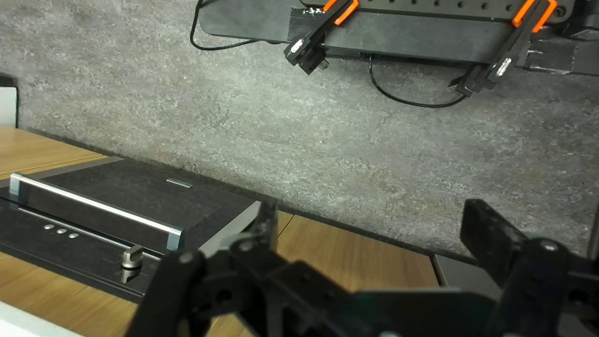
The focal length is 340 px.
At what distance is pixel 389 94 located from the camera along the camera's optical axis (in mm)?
1145

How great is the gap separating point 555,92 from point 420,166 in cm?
44.7

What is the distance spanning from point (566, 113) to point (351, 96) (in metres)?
0.654

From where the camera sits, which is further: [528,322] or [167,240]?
[167,240]

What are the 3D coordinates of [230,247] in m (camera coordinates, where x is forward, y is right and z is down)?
(0.115, -0.024, 0.026)

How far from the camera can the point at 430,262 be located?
3.447ft

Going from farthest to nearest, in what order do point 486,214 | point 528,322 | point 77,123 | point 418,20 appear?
point 77,123 → point 418,20 → point 486,214 → point 528,322

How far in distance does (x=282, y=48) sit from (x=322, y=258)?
72.6 cm

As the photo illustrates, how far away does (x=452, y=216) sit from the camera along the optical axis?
3.832 ft

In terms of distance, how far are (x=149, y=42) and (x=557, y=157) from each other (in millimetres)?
1449

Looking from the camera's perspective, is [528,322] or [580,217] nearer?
[528,322]

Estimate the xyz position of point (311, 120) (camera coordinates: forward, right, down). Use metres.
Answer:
(1.223, 0.038, -0.172)

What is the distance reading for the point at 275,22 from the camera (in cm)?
45.1

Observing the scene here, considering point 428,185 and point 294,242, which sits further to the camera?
point 428,185

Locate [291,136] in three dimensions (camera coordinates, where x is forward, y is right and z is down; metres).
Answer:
(1.249, -0.034, -0.118)

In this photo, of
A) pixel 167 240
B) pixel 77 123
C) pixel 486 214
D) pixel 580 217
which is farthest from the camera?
pixel 77 123

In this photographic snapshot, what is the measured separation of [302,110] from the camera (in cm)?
122.3

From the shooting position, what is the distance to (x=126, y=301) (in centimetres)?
55.9

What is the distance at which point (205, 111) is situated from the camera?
1.297 meters

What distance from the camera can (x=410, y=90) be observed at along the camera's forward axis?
1135mm

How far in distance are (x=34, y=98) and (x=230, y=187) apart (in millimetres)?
923

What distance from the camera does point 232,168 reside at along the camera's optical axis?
1.322 meters

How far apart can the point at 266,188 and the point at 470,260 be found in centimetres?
76.0
